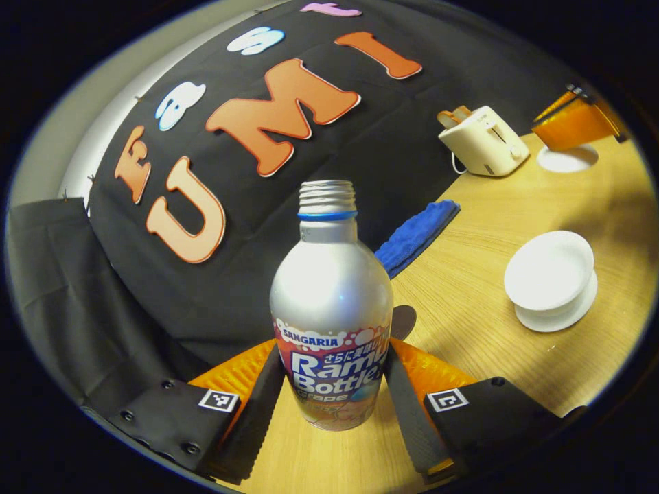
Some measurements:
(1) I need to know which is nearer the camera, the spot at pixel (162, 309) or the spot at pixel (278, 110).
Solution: The spot at pixel (278, 110) is in front.
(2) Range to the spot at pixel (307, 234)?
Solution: The spot at pixel (307, 234) sits about 100 mm away.
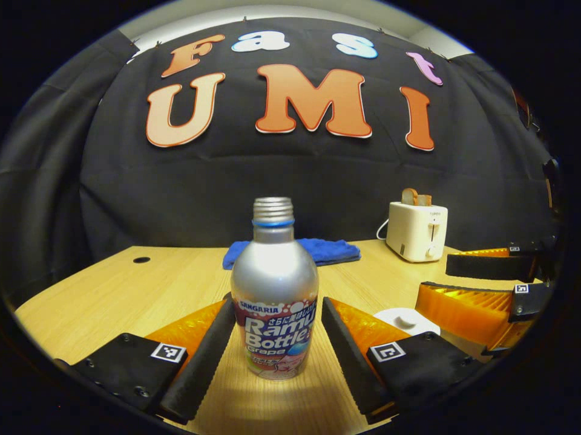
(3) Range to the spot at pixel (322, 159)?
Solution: The spot at pixel (322, 159) sits about 532 mm away.
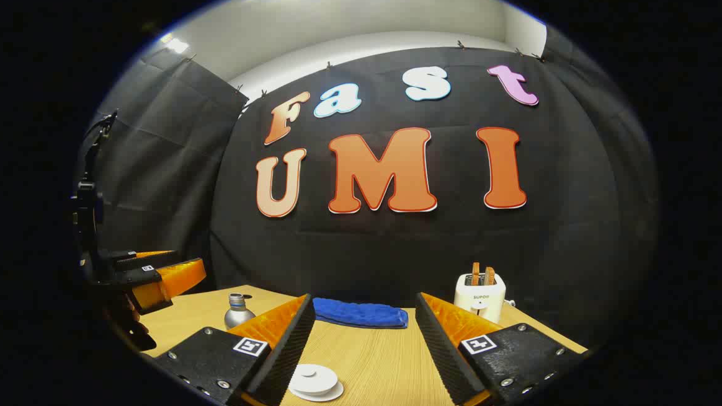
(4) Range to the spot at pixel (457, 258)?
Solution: The spot at pixel (457, 258) sits about 518 mm away.
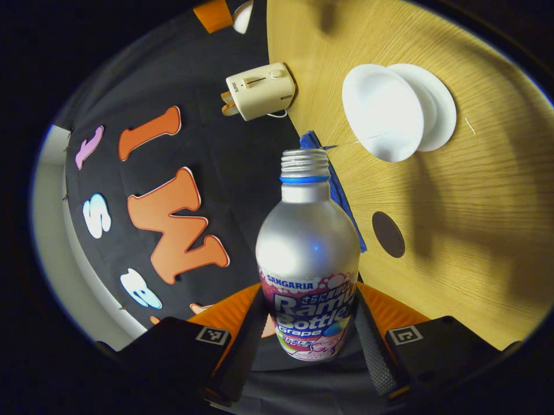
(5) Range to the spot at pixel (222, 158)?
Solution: The spot at pixel (222, 158) sits about 554 mm away.
